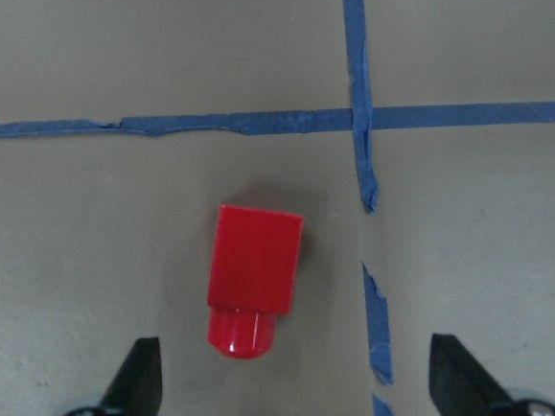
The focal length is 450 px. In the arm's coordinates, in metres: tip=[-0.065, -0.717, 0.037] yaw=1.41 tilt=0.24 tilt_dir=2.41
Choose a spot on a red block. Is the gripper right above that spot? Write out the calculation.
Red block: at (249, 278)
Where the gripper would land: (276, 324)
Error right in the image ~ -0.015 m
Error up in the image ~ 0.025 m
Image right, in the arm's axes = (cos(yaw), sin(yaw)) = (cos(1.41), sin(1.41)) = (0.160, 0.987)
Image up, in the arm's axes = (-sin(yaw), cos(yaw)) = (-0.987, 0.160)
Move = error right * image right + error up * image up = -0.015 * (0.160, 0.987) + 0.025 * (-0.987, 0.160) = (-0.027, -0.011) m
Goal = tip + move = (-0.065, -0.717) + (-0.027, -0.011) = (-0.092, -0.728) m
Length of the move = sqrt((-0.027)**2 + (-0.011)**2) = 0.029 m
Lined up (within 0.02 m)? 0.029 >= 0.02, so no
